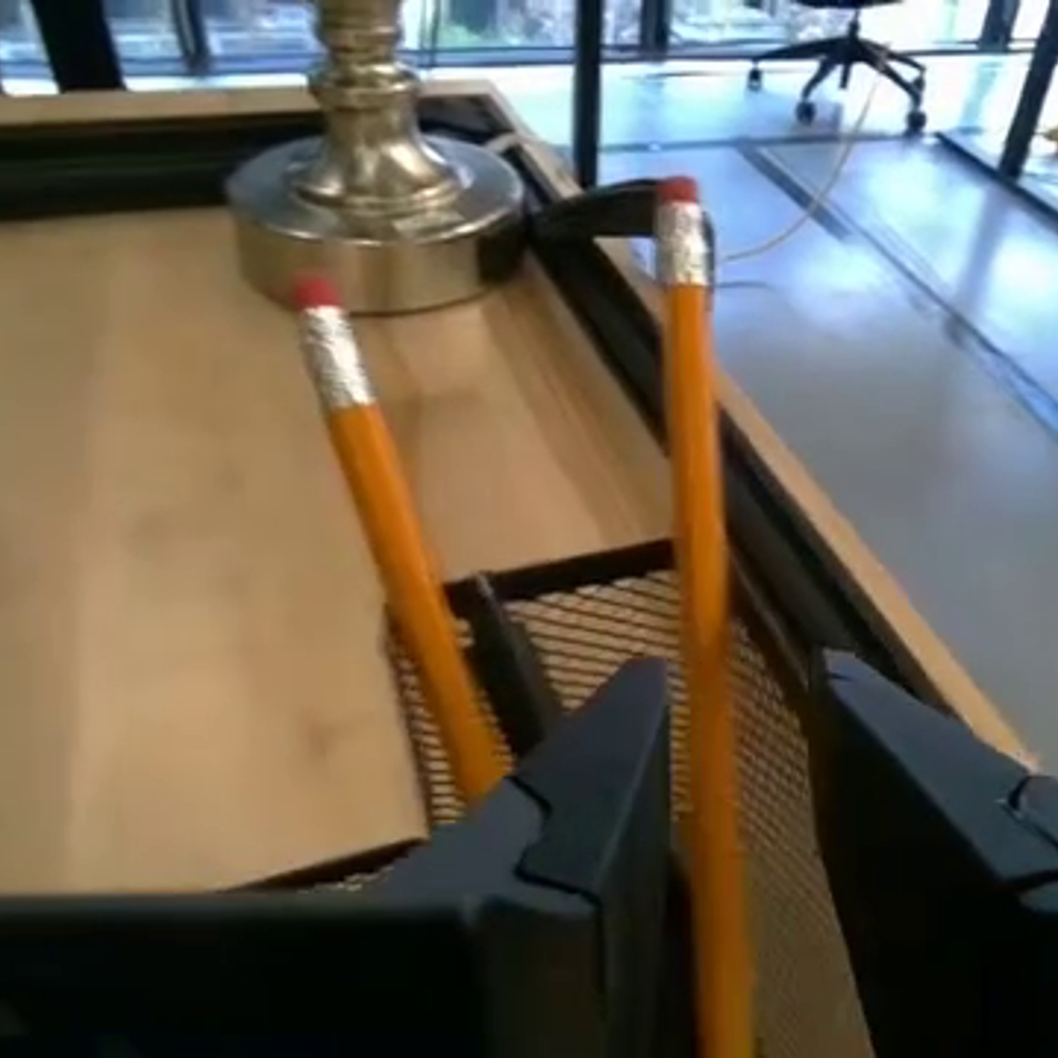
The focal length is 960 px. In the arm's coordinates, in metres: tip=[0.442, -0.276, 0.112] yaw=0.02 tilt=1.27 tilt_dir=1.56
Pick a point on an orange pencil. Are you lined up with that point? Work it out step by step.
Orange pencil: pixel (700, 592)
Where the gripper would land if it went straight down: below the picture
Gap right in the picture ≈ -0.007 m
Gap up in the picture ≈ 0.015 m
Picture right, in the arm's axes = (cos(yaw), sin(yaw)) = (cos(0.02), sin(0.02)) = (1.000, 0.020)
Picture up, in the arm's axes = (-sin(yaw), cos(yaw)) = (-0.020, 1.000)
Move = gap right × picture right + gap up × picture up = -0.007 × (1.000, 0.020) + 0.015 × (-0.020, 1.000) = (-0.007, 0.015) m
New position = tip + move = (0.442, -0.276) + (-0.007, 0.015) = (0.435, -0.261) m
Distance to move = √((-0.007)² + 0.015²) = 0.017 m
Lined up (within 0.02 m)? 0.017 < 0.02, so yes
